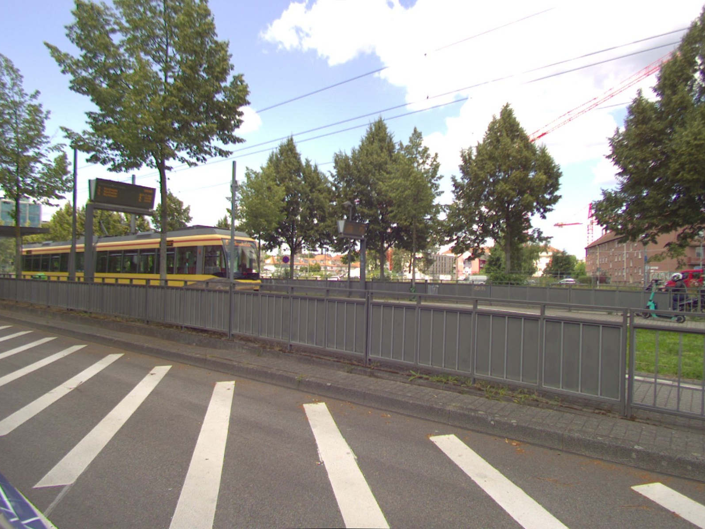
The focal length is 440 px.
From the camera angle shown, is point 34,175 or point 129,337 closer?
point 129,337

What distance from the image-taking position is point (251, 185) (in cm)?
2580

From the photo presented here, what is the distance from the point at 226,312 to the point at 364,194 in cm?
2537

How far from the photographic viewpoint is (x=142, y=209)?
12.5 metres

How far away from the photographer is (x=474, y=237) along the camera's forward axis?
2902 cm

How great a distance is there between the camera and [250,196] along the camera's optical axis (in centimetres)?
2396

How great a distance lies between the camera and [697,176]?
19599mm

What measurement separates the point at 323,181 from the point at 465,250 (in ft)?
52.5

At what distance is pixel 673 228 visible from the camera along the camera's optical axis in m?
23.2

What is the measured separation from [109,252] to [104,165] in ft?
53.6

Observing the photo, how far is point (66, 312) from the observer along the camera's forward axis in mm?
11629

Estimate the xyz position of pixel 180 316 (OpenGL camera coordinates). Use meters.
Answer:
(-3.28, -0.97, -8.32)

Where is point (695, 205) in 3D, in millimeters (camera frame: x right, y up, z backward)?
(17246, 2880, -22470)

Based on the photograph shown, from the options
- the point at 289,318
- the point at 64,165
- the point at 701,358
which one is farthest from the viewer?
the point at 64,165

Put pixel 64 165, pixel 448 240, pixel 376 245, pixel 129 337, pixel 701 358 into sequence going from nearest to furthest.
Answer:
1. pixel 701 358
2. pixel 129 337
3. pixel 64 165
4. pixel 448 240
5. pixel 376 245

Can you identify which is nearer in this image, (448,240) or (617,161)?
(617,161)

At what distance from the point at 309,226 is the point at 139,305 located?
30.2m

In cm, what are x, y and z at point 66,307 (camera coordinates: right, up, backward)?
(-765, -113, -1160)

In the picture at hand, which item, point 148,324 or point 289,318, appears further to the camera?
point 148,324

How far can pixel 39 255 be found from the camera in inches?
1241

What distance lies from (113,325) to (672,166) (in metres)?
23.7

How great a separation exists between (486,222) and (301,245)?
57.1 feet

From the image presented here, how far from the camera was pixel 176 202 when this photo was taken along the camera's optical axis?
30406mm
